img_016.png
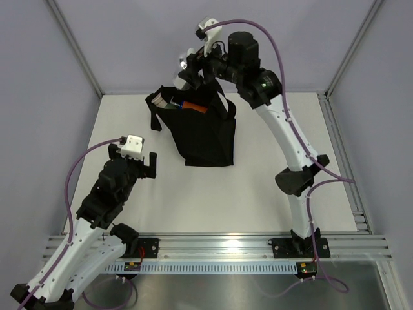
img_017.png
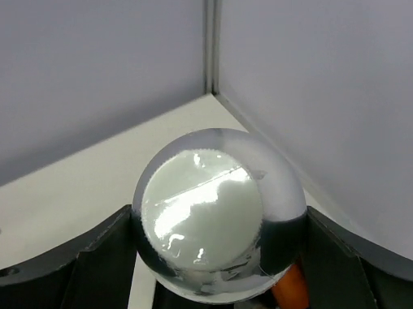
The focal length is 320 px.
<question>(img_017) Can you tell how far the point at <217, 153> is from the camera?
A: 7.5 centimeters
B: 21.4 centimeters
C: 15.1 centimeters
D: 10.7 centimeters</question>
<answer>D</answer>
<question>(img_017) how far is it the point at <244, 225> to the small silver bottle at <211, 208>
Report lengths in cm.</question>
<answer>1.2 centimeters</answer>
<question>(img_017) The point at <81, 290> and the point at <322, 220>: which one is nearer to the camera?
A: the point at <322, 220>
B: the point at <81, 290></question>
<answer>B</answer>
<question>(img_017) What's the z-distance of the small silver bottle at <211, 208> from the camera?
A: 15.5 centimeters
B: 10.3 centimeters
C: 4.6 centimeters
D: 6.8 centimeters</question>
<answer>B</answer>
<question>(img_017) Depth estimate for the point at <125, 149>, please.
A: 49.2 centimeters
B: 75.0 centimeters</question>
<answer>B</answer>
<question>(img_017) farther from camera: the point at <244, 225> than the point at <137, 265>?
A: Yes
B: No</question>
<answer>B</answer>
